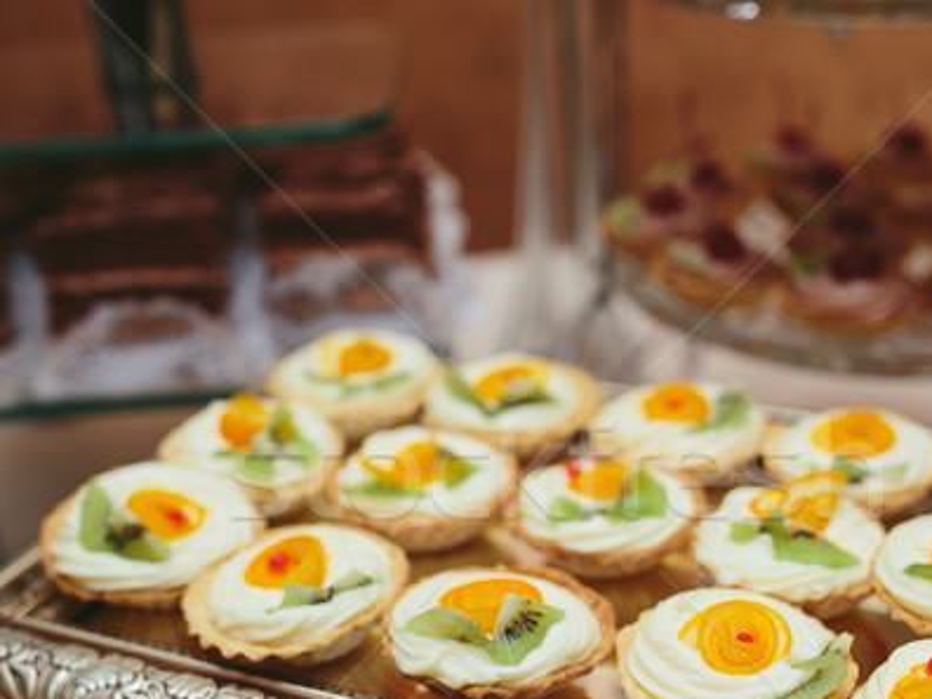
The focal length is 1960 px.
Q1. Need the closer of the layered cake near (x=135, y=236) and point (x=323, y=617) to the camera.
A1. point (x=323, y=617)

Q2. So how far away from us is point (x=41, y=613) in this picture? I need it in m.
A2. 0.656 m

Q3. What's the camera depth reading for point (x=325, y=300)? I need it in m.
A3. 0.891 m

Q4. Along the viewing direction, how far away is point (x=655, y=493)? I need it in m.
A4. 0.667 m

